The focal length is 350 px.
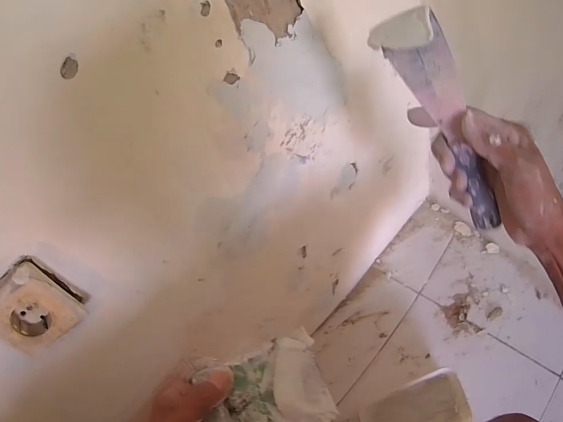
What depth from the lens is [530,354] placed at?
572 millimetres

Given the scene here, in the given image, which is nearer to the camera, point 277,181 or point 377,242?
point 277,181

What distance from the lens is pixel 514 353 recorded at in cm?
58.6

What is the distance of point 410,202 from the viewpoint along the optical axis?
0.808m

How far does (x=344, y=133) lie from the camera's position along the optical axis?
46.5 cm

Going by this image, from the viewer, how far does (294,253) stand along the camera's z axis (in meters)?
0.523

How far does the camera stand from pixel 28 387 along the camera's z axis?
0.835ft

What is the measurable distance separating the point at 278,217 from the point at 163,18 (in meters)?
0.285

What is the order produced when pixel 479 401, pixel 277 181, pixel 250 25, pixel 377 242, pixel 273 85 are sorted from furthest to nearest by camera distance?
1. pixel 377 242
2. pixel 479 401
3. pixel 277 181
4. pixel 273 85
5. pixel 250 25

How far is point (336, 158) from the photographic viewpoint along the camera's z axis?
18.85 inches

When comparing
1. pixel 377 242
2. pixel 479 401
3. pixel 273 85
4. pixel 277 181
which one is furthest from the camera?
pixel 377 242

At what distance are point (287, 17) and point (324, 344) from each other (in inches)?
25.98

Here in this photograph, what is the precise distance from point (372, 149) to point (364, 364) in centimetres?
44.5

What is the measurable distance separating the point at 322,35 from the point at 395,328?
1.987 feet

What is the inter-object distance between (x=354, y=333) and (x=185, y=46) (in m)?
0.669

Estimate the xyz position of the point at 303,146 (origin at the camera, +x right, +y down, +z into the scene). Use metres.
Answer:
(0.027, -0.078, 0.421)

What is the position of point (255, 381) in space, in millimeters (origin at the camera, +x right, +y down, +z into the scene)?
(-18, 132, 251)

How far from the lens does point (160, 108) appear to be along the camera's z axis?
0.265 m

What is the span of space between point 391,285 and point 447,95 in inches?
24.18

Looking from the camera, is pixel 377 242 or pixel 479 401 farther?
pixel 377 242

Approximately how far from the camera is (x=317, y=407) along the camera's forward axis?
22.0cm

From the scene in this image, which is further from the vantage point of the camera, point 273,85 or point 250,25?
point 273,85

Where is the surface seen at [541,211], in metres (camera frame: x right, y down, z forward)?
(0.189, -0.001, 0.202)
